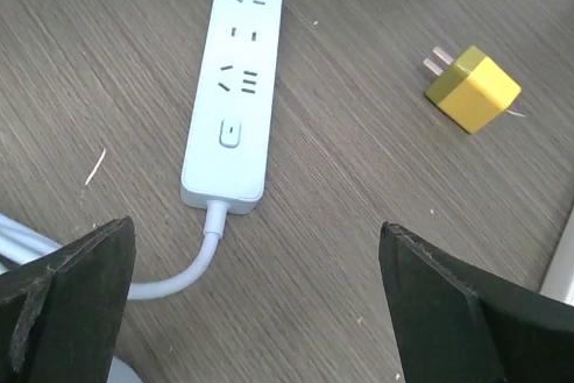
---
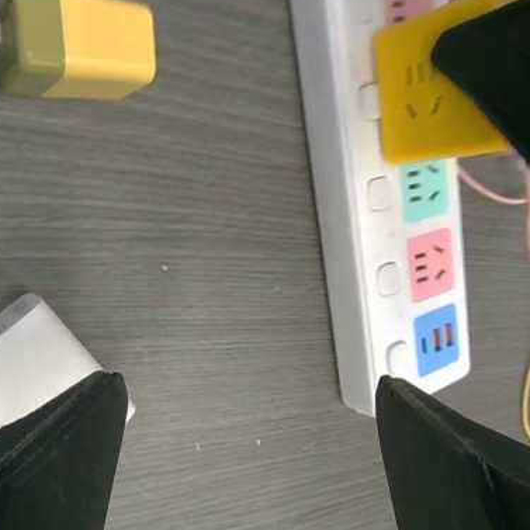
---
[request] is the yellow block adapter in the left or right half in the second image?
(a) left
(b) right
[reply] a
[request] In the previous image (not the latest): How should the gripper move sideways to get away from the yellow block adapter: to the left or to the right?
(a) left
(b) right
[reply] a
